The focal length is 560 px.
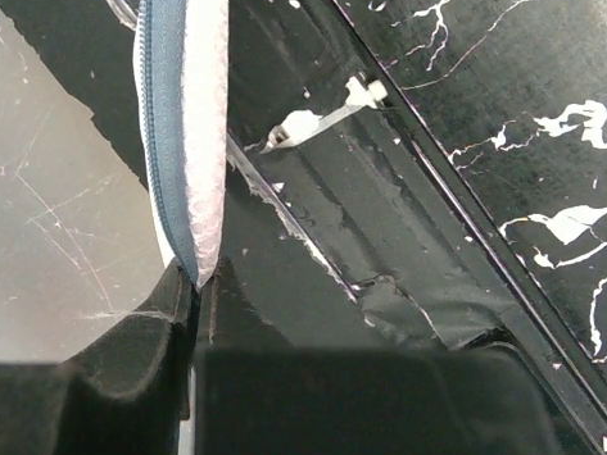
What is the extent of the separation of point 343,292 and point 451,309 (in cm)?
5.0

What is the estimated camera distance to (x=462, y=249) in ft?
0.844

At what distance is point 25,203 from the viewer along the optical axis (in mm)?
300

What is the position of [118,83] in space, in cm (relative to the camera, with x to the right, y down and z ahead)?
(-8.9, -6.9, 25.6)

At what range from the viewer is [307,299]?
285mm

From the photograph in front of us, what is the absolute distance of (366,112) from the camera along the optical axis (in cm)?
24.0

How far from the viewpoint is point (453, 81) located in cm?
22.7

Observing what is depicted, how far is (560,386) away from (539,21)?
0.163m

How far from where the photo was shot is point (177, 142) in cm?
10.7

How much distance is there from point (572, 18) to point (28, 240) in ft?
0.952

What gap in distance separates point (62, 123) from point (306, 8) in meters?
0.139

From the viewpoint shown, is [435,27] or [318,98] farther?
[318,98]

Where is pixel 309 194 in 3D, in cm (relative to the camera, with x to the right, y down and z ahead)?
(0.2, -1.6, 26.2)

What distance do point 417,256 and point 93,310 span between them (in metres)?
0.191

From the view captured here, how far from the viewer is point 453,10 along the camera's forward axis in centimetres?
21.5

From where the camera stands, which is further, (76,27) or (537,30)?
(76,27)

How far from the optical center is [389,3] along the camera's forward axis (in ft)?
0.716

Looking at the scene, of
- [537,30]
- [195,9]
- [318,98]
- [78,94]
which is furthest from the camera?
[78,94]

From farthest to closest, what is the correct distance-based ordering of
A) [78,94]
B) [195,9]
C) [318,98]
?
[78,94], [318,98], [195,9]

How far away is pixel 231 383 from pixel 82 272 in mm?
307

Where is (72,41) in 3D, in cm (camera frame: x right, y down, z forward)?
(-11.1, -9.0, 25.2)

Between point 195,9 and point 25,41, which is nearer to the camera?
point 195,9

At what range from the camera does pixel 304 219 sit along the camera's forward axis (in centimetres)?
26.8
